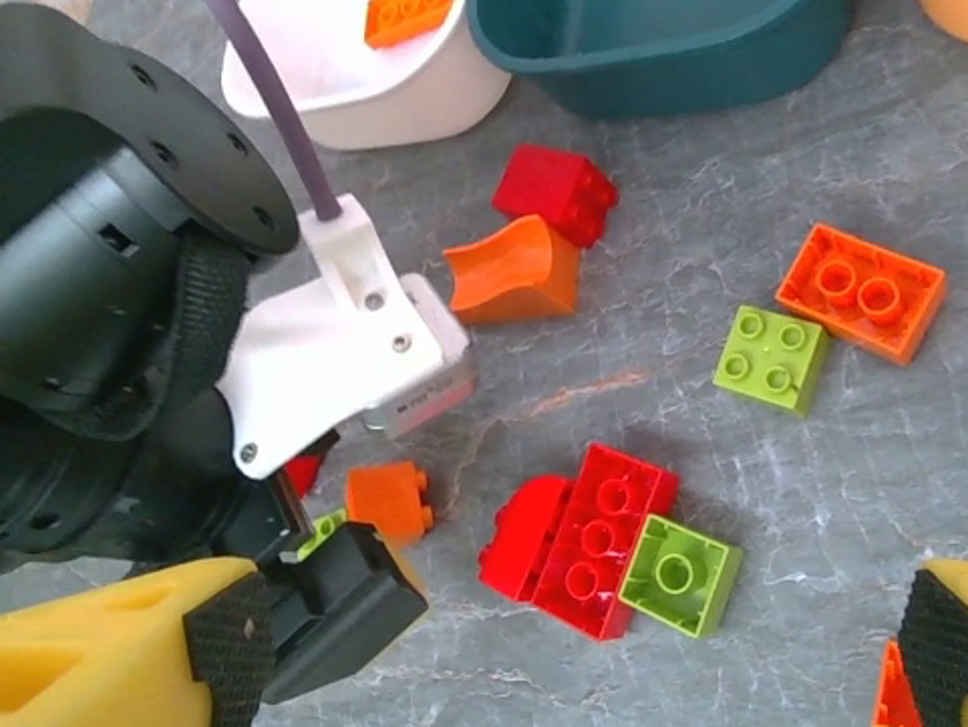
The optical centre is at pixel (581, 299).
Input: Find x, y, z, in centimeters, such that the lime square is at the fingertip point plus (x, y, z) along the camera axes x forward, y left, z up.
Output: (18.8, -6.8, 1.4)
